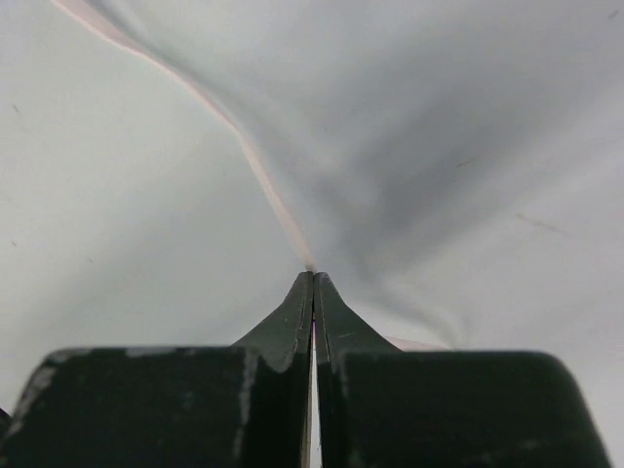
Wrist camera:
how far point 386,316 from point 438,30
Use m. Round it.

0.14 m

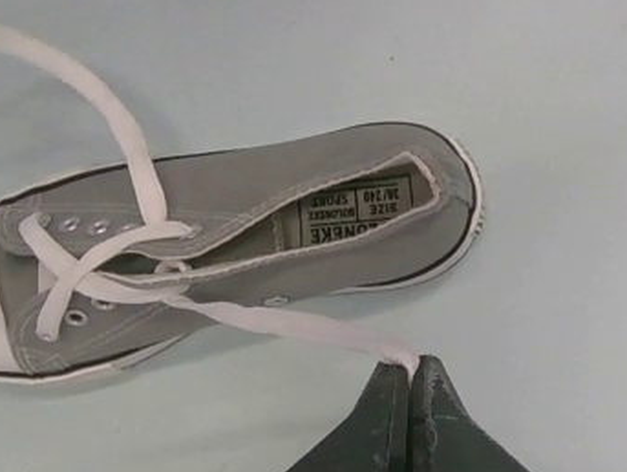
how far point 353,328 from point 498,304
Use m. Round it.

0.06 m

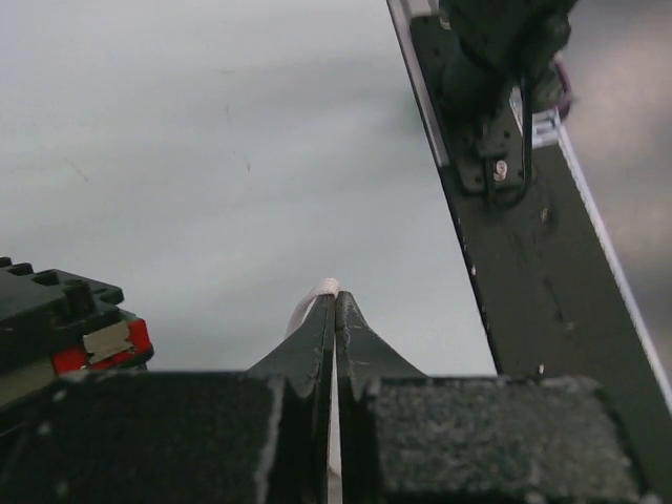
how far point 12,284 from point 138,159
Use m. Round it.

0.29 m

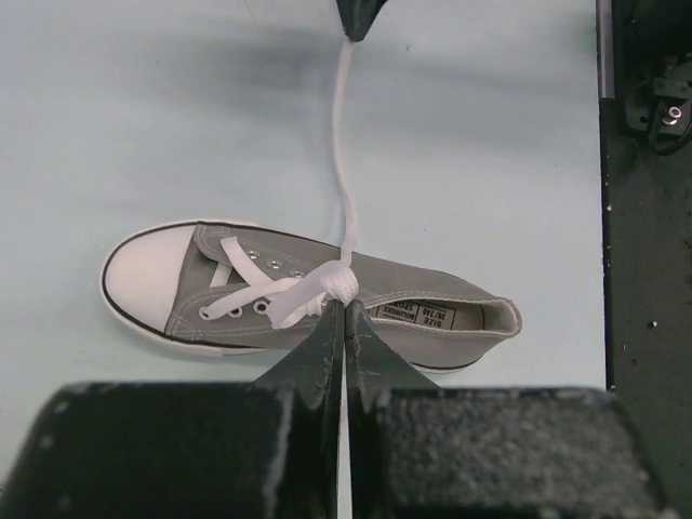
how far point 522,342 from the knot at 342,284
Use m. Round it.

0.20 m

